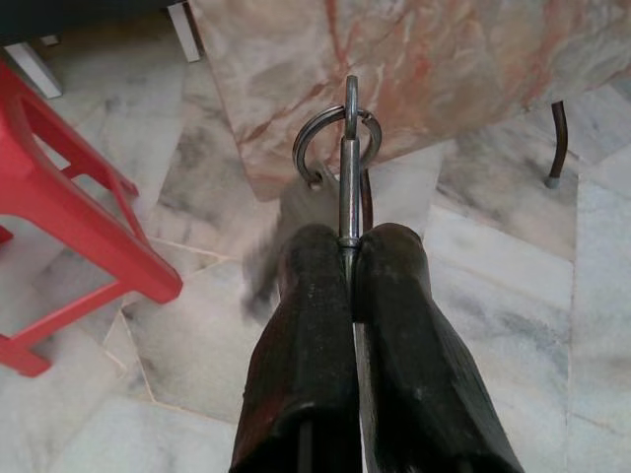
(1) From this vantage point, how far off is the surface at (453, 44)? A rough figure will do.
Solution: I'd say 0.53 metres.
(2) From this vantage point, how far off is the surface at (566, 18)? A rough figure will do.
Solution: I'd say 0.57 metres.
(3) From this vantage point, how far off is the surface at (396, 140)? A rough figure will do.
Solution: I'd say 0.65 metres.
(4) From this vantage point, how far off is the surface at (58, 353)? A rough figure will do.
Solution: I'd say 0.80 metres.
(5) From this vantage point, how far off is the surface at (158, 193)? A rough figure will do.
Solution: I'd say 0.97 metres.
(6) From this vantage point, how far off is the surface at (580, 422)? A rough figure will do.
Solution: I'd say 0.70 metres.
